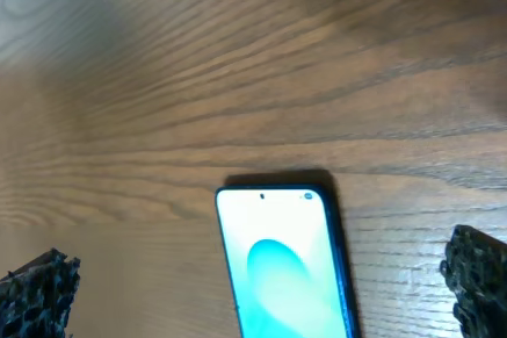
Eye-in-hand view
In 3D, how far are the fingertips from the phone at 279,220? Roughly 9.4 centimetres.
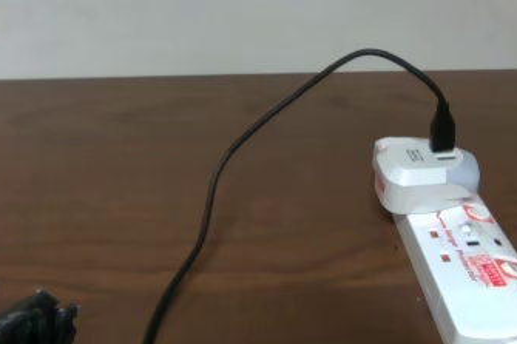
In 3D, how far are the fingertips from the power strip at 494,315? Roughly 21.7 centimetres.
